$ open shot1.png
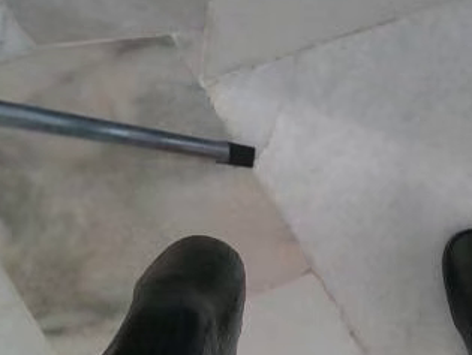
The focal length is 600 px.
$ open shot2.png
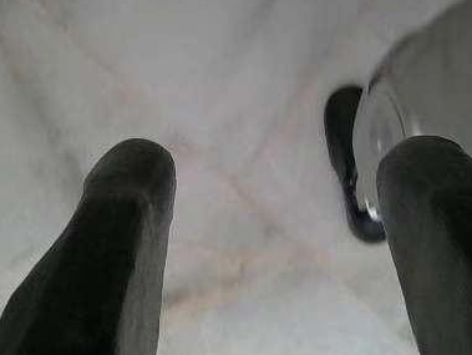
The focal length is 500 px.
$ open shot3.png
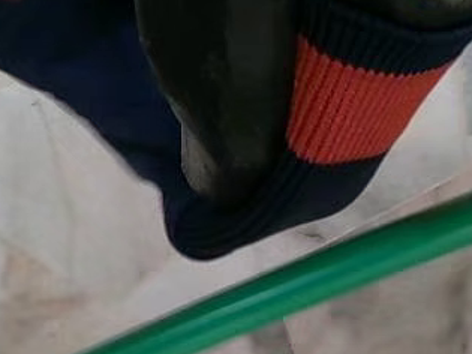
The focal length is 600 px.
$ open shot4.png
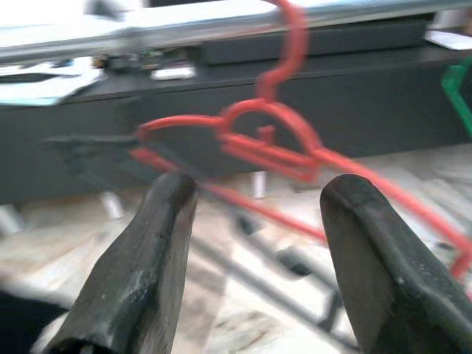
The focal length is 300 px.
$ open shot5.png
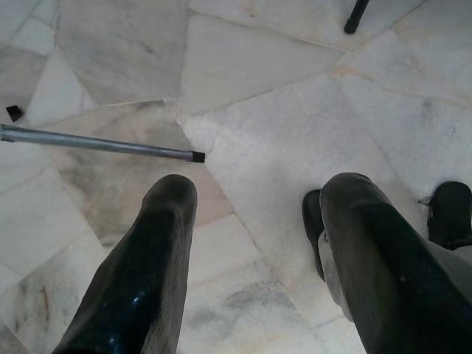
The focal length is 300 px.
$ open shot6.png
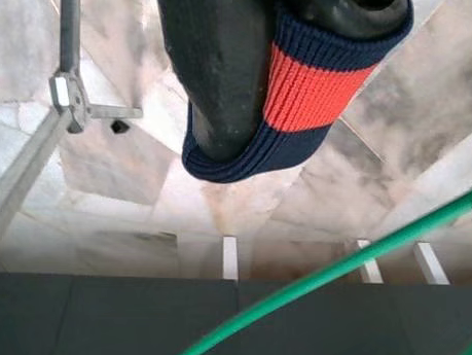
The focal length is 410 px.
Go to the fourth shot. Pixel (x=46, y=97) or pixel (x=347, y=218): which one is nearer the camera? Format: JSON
{"answer": "pixel (x=347, y=218)"}

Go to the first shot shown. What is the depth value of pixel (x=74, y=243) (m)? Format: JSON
{"answer_m": 0.662}

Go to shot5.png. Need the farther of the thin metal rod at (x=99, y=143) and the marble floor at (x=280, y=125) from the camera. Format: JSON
{"answer": "marble floor"}

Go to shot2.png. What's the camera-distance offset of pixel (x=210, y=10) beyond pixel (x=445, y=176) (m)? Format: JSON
{"answer_m": 0.510}

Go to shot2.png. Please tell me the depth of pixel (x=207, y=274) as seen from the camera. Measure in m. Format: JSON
{"answer_m": 0.629}

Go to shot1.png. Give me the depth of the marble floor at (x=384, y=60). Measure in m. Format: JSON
{"answer_m": 0.590}

